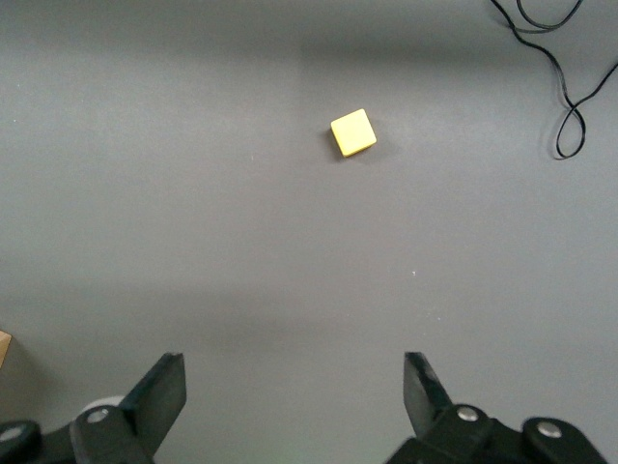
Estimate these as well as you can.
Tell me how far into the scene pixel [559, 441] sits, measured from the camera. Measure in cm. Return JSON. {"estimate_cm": 9.0}
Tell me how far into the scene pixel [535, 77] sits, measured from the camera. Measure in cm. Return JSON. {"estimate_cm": 54.3}
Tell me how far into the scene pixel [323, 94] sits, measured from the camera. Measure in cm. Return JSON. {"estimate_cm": 56.5}
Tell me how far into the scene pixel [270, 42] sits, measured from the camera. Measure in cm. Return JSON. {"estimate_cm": 56.0}
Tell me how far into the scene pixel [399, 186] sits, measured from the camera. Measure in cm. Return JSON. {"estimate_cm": 57.6}
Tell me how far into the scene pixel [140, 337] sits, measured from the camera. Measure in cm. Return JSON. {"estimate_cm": 64.0}
